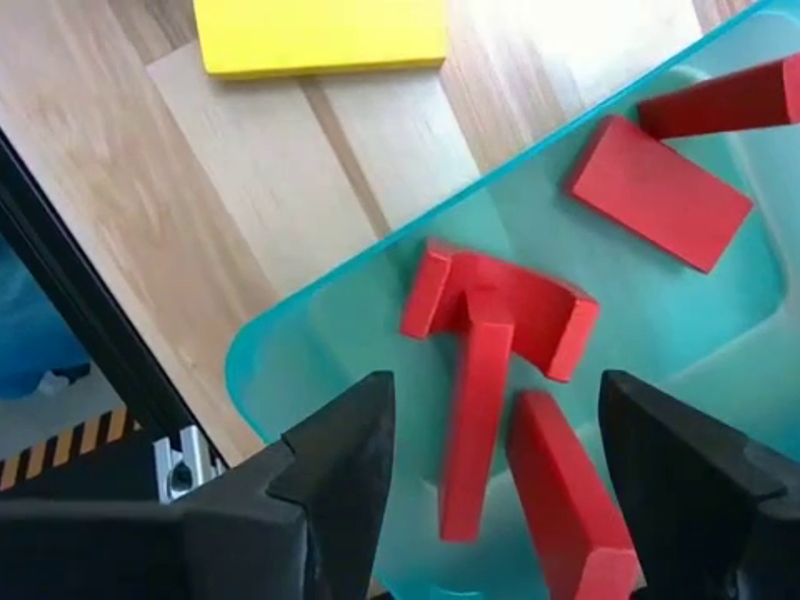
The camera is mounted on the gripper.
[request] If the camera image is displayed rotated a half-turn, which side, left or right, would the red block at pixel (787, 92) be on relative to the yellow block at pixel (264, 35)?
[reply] left
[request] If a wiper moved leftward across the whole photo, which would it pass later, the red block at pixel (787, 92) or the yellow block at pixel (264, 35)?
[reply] the yellow block
